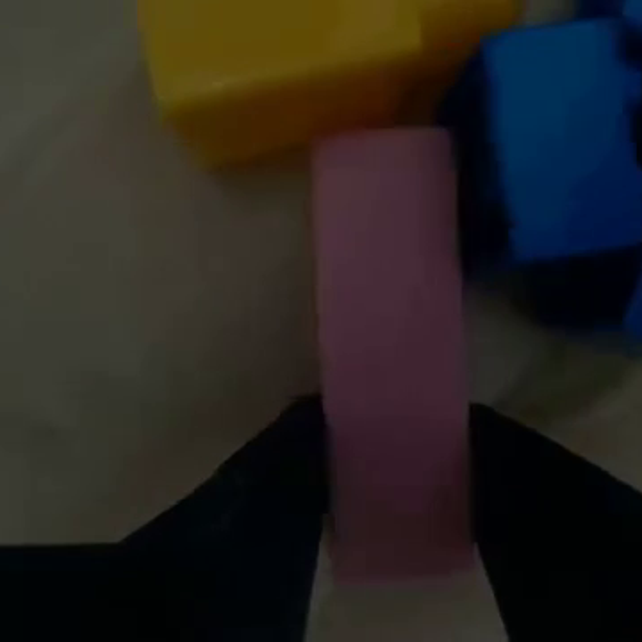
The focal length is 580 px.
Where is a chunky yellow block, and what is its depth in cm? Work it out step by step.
Location: (279, 72)
Opposite edges: (154, 82), (405, 82)
Apparent size = 405 - 154 = 251 px
True size ≈ 3.4 cm
Distance = focal length * true size / apparent size = 580 * 3.4 / 251 = 7.9 cm
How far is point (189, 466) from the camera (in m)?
0.10
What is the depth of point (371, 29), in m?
0.07
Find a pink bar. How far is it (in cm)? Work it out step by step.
Location: (391, 288)
Opposite edges: (381, 131), (403, 577)
Apparent size = sqrt((403 - 381)^2 + (577 - 131)^2) = 447 px
True size ≈ 7.3 cm
Distance = focal length * true size / apparent size = 580 * 7.3 / 447 = 9.5 cm
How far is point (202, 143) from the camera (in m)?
0.09
